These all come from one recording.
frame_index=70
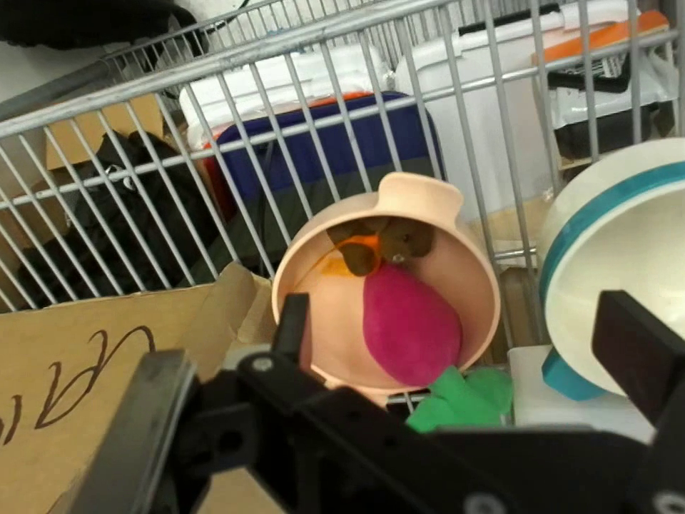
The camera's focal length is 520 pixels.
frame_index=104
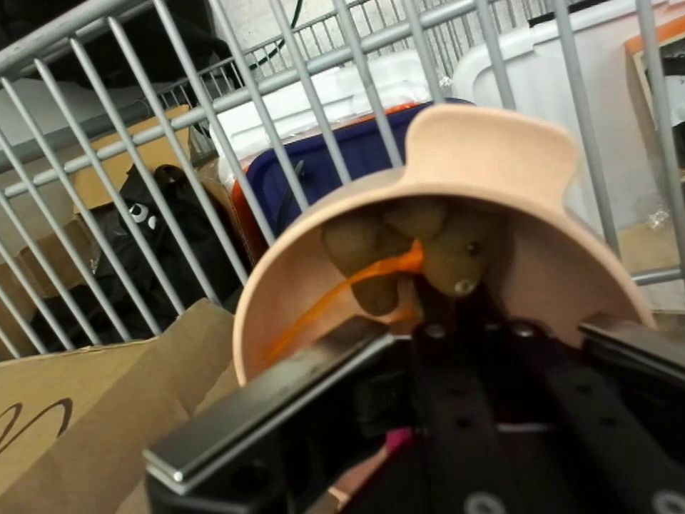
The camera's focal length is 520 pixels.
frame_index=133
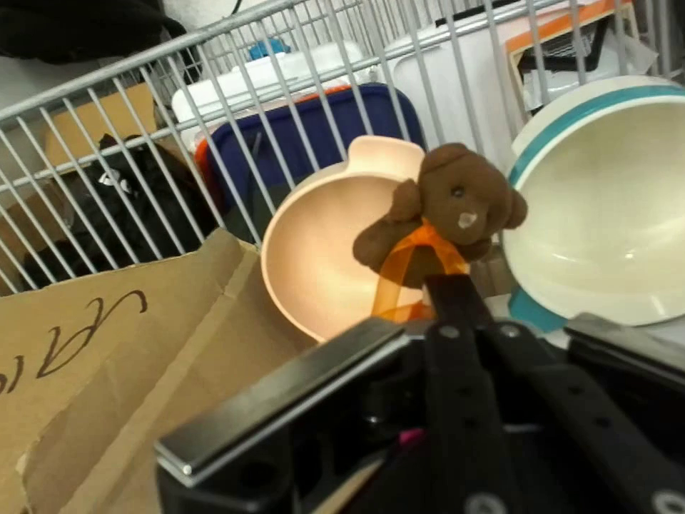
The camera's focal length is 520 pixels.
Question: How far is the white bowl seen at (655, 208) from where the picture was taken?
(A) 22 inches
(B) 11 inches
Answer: B

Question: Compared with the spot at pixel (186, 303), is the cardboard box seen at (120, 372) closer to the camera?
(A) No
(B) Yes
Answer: B

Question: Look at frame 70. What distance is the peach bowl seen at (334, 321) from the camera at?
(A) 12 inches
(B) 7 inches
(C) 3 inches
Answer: A

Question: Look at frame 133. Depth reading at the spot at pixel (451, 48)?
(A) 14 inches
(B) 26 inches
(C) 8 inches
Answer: B

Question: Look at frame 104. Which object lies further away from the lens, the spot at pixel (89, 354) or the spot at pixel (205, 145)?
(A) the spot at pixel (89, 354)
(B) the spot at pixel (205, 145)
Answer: B

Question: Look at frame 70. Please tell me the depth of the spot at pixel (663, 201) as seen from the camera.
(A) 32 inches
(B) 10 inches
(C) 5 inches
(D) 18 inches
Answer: B

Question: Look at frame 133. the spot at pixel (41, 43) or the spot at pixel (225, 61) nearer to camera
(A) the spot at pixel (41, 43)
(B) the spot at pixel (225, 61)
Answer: A

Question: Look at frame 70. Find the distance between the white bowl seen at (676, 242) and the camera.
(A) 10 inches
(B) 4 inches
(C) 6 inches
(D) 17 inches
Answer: A

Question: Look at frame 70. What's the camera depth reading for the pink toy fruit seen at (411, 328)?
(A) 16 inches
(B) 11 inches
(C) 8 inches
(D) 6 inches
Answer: B

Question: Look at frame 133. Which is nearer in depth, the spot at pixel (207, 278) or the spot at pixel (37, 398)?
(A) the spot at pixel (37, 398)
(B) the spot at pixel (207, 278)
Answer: A

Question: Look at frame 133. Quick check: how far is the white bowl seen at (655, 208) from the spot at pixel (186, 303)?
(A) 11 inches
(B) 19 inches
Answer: A

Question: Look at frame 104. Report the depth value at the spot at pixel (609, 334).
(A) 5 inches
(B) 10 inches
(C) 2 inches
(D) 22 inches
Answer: A

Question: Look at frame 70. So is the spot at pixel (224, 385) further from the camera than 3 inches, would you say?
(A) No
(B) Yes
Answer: B

